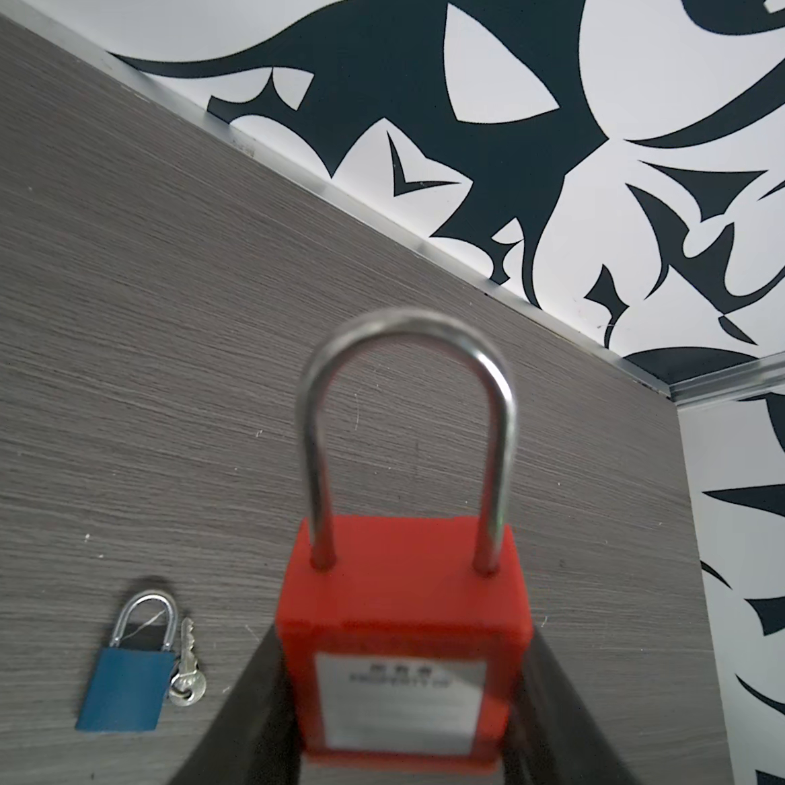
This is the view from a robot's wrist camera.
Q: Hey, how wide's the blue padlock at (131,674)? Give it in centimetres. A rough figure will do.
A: About 4 centimetres
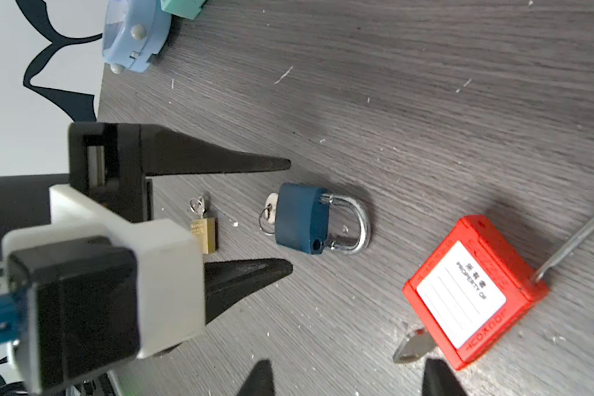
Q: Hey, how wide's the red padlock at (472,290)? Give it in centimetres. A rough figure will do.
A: About 5 centimetres
